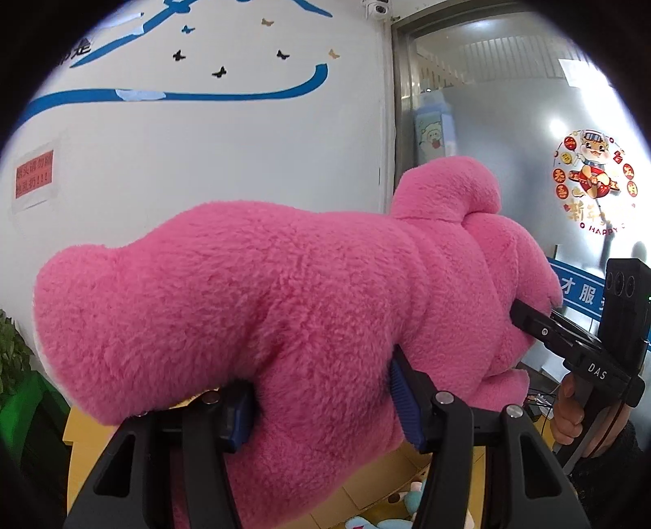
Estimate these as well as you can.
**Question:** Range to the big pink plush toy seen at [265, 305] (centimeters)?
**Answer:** 8.2 cm

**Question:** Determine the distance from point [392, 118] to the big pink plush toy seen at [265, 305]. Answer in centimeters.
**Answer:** 104.1 cm

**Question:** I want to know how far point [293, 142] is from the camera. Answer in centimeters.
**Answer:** 70.1 cm

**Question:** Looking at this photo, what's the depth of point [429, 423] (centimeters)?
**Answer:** 6.4 cm

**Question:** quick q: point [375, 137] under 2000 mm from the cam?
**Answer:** Yes

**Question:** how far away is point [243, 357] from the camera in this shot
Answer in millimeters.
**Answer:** 81 mm

